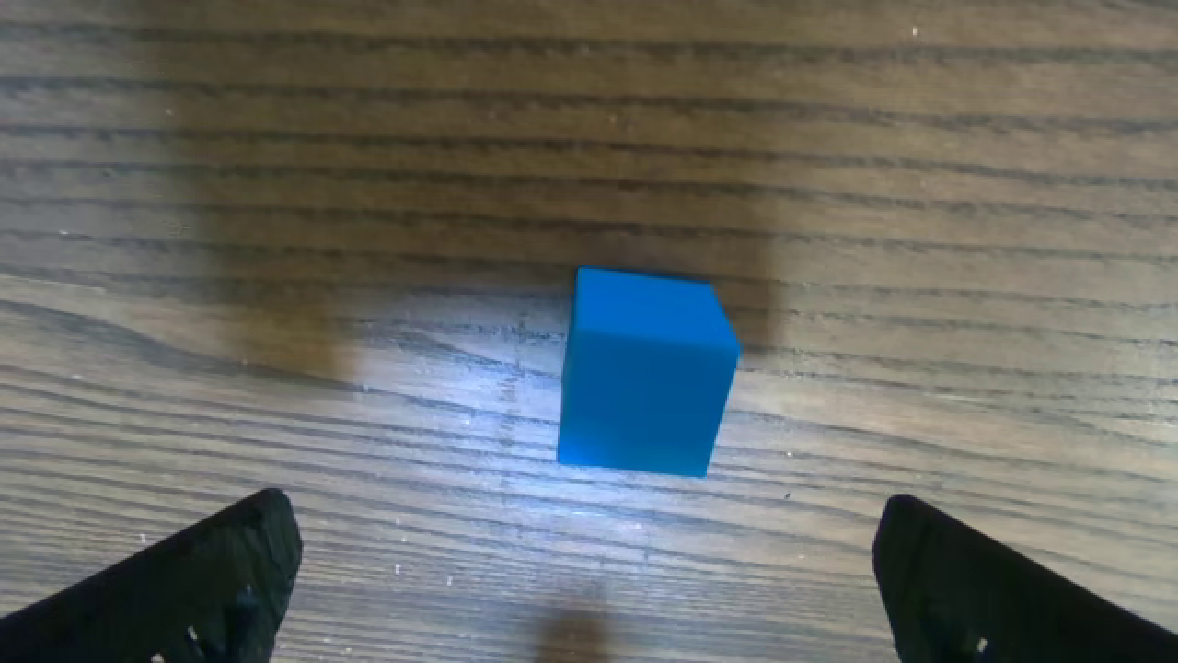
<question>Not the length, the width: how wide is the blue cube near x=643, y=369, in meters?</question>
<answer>0.027 m, roughly.</answer>
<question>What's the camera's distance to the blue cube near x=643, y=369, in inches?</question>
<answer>Maybe 3.7 in.</answer>
